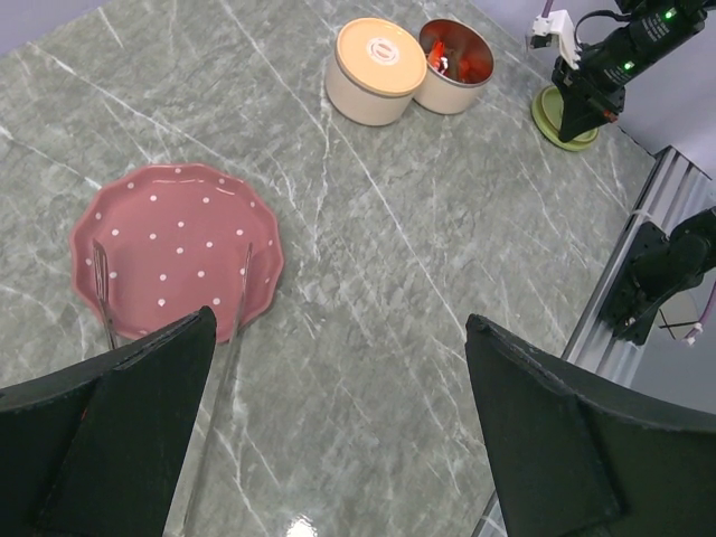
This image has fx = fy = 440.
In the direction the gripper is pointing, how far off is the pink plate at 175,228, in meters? 0.233
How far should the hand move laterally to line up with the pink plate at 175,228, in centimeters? left: 18.2
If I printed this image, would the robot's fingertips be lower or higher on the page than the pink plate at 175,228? lower
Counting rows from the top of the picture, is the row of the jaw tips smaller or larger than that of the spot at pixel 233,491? smaller
